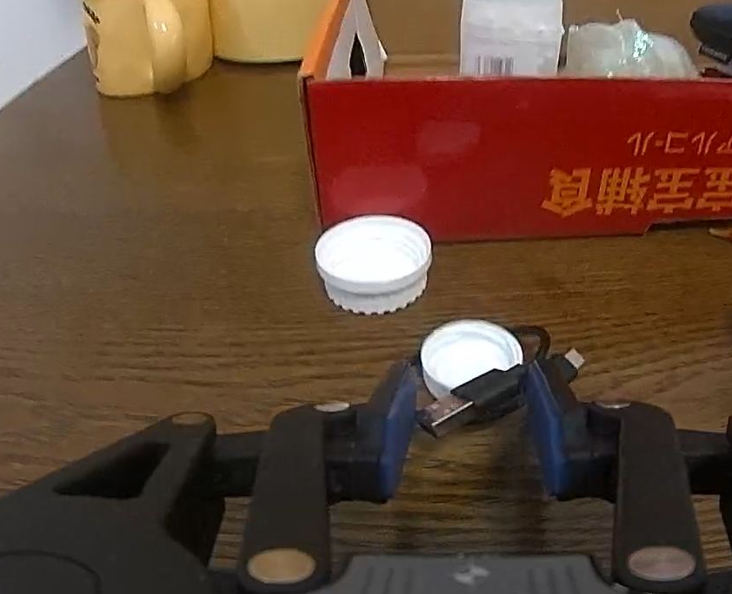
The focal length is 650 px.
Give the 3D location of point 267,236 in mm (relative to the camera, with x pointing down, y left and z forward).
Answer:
(-25, 42, 272)

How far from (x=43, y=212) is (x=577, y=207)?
0.847ft

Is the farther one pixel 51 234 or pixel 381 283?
pixel 51 234

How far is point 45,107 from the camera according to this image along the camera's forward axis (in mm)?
433

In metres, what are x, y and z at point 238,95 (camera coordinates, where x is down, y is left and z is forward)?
(-0.128, 0.086, 0.405)

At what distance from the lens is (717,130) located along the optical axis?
21.3 centimetres

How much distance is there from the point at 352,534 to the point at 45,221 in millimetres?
230

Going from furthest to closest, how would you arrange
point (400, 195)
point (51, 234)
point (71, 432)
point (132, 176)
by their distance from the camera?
point (132, 176), point (51, 234), point (400, 195), point (71, 432)

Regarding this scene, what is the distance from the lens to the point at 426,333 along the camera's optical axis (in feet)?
0.709

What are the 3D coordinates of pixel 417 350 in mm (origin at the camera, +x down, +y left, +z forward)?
(17, -16, 210)

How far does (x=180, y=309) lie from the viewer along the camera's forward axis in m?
0.237

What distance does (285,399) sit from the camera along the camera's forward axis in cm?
19.8

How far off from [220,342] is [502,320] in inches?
3.82

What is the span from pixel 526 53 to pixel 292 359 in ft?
0.496

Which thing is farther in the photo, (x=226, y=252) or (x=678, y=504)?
(x=226, y=252)

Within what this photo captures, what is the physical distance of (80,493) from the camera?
3.31 inches

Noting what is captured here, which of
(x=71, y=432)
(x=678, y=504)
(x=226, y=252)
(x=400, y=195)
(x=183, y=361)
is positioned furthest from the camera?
(x=226, y=252)

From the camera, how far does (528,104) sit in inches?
8.35

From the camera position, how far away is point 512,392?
175 millimetres

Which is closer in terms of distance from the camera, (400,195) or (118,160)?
(400,195)

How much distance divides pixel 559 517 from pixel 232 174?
0.760ft

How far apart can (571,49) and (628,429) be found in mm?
214

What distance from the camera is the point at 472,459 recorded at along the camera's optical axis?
174 millimetres
